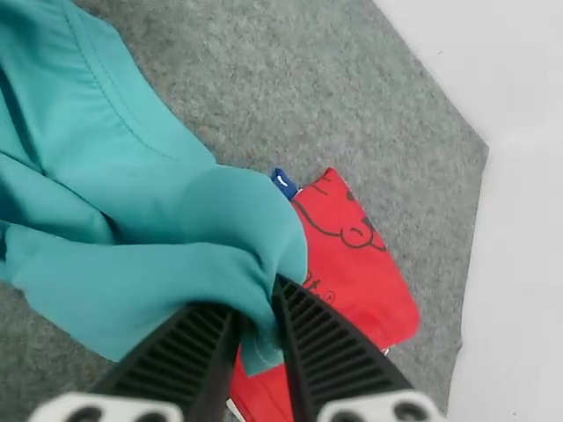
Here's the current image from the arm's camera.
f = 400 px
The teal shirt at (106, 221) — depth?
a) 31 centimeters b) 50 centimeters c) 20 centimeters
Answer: c)
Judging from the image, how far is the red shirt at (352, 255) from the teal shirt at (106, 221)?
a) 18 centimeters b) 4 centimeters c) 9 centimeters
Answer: a)
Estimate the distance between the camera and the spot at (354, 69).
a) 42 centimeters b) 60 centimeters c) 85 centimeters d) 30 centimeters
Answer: a)
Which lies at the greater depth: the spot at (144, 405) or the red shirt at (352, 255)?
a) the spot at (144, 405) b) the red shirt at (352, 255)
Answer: b)
